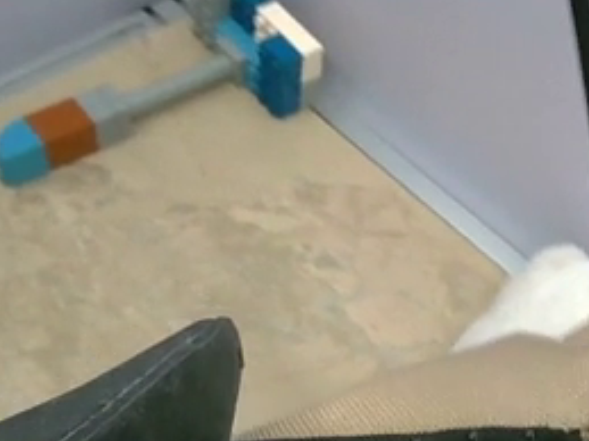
Range to the spot at pixel (35, 194)? Give it in centimeters. Roughly is fine. Spell it out. seventy centimetres
What is the Euclidean distance between the spot at pixel (308, 305) and the spot at pixel (205, 46)? Give it in centimeters. Roughly is fine. Spell it out. twenty-eight centimetres
what depth is the spot at pixel (339, 82) at
Give it in centimeters. Roughly is fine. Spell it out. seventy-seven centimetres
Measure the spot at pixel (339, 82) to the spot at pixel (508, 148), straight line. Give it in centimeters. Roughly is fine. Spell it out. seventeen centimetres
